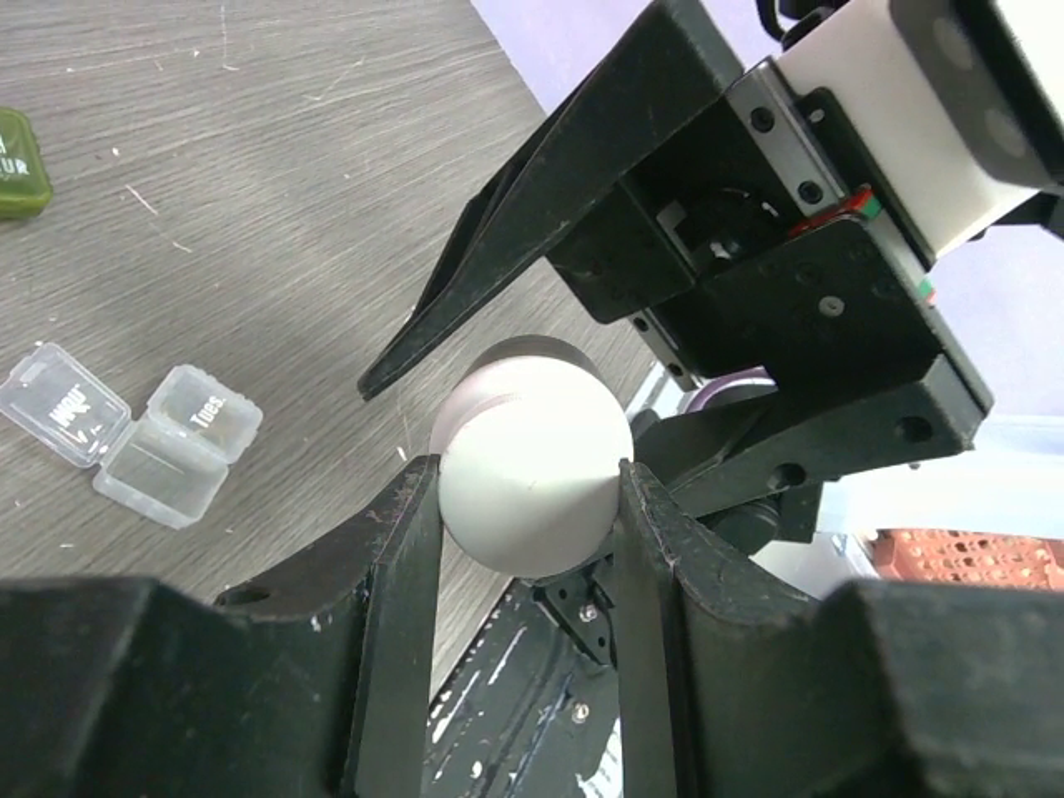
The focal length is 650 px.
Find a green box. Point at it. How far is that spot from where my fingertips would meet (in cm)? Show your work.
Where the fingertips would meet: pixel (522, 476), depth ~ 14.9 cm
Green box: pixel (24, 178), depth ~ 24.2 cm
Ahead = object depth - fingertip depth = 24.2 - 14.9 = 9.3 cm
Right of the fingertips ~ -18.9 cm
Down from the fingertips ~ -10.1 cm
Distance = sqrt(ahead**2 + right**2 + down**2) = sqrt(9.3**2 + (-18.9)**2 + (-10.1)**2) = 23.4 cm
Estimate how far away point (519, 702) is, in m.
0.344
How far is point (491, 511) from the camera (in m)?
0.136
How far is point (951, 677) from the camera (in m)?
0.033
